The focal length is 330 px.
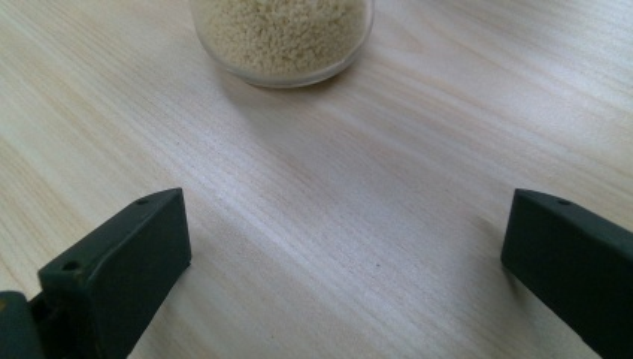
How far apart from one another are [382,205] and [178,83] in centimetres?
9.2

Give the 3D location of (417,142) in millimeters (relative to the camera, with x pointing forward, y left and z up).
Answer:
(114, -36, 13)

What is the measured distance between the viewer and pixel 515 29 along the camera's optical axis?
14.3 centimetres

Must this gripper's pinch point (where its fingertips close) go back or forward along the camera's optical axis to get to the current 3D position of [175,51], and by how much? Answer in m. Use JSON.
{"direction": "forward", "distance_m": 0.024}

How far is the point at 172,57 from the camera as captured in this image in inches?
5.30

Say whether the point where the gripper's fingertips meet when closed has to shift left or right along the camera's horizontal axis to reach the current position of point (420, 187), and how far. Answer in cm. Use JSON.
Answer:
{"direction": "right", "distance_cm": 2.5}

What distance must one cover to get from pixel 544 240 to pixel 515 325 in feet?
0.10

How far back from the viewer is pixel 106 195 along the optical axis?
10.4cm

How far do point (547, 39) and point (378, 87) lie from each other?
0.08m

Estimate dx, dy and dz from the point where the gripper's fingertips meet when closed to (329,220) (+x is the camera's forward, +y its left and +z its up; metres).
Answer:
(-0.012, 0.005, -0.006)

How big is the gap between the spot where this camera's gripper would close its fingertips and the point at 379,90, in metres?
0.05

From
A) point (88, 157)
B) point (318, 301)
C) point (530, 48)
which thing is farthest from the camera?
point (530, 48)

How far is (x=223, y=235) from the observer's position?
0.10 m

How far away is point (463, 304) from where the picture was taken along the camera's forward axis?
3.52 inches

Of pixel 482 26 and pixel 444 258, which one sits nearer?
pixel 444 258

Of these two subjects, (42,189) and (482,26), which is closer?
(42,189)

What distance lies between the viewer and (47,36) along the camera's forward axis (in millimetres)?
140

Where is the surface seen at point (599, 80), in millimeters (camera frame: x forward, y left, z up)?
(128, -113, 39)

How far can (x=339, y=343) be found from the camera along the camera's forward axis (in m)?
0.09

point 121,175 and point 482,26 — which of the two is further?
point 482,26

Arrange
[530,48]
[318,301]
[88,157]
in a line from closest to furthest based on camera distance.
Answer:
[318,301], [88,157], [530,48]

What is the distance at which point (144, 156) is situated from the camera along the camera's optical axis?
11.1 cm

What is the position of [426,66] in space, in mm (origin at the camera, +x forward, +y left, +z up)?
(132, -45, 46)

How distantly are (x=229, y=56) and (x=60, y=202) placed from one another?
72 millimetres

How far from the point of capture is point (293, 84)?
0.378 ft

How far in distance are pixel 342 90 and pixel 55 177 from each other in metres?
0.10
